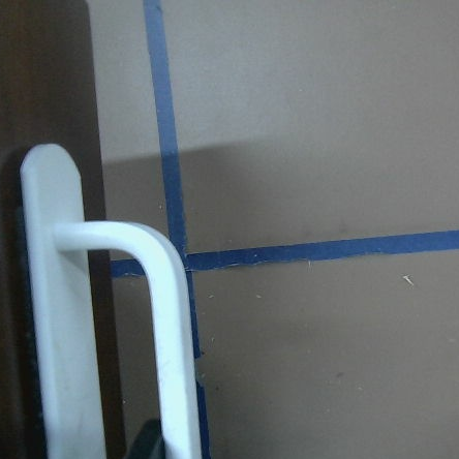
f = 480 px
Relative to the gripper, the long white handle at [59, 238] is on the left.
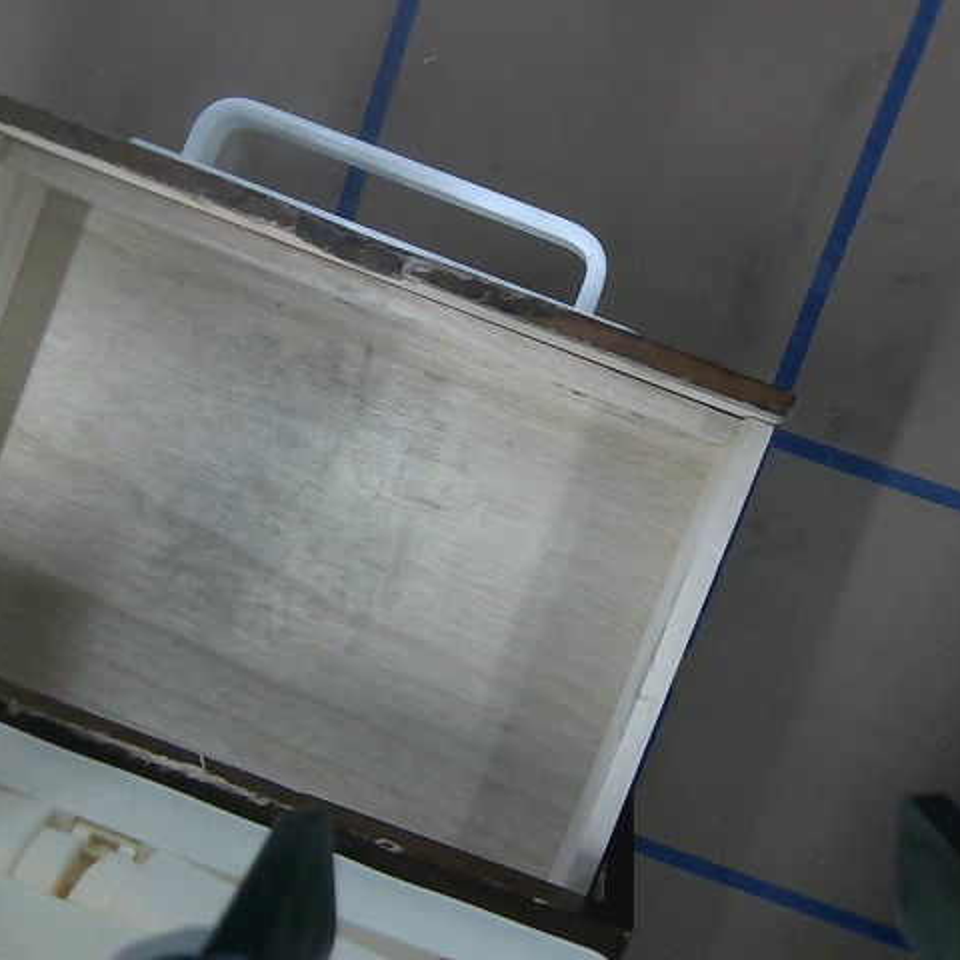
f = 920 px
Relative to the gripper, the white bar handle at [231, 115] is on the left.
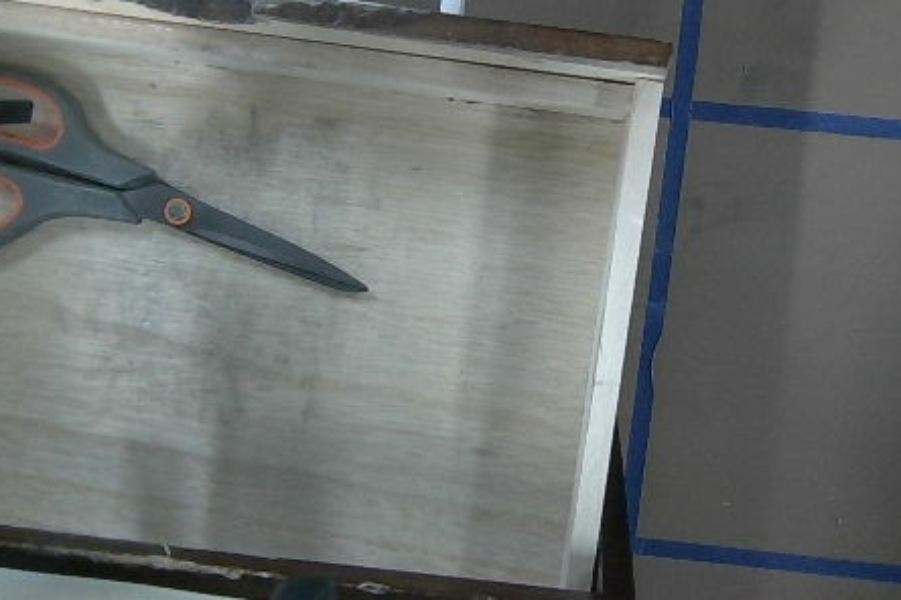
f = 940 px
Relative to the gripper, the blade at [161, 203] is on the left.
